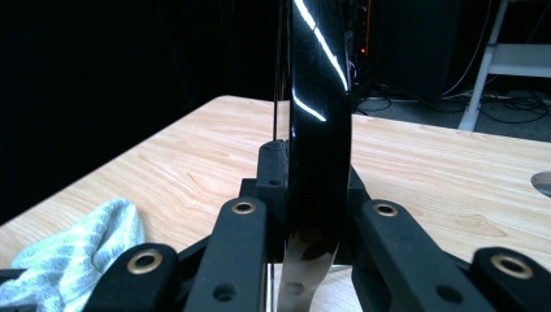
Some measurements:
Report the depth value at the towel at pixel (x=79, y=254).
=> 9.8 inches.
camera-to-spot at pixel (x=430, y=52) minus camera-to-glossy black plate at pixel (x=319, y=109)?
=> 51.5 inches.
Tell me if the spot at pixel (x=421, y=82) is beyond 80 inches from the camera. True or false?
=> False.
What's the spatial distance between the glossy black plate at pixel (x=319, y=109) and the towel at pixel (x=79, y=254)?
=> 10.8 inches.
What's the camera's distance to the spot at pixel (x=508, y=219)?
=> 10.2 inches.
What's the depth of the spot at pixel (x=57, y=225) in this frame?
=> 13.4 inches.
The spot at pixel (x=100, y=256) is how far from the camera?
=> 10.1 inches.
Roughly how far is the spot at pixel (x=86, y=187) from the spot at pixel (x=421, y=82) in the actual scene?
=> 61.9 inches.
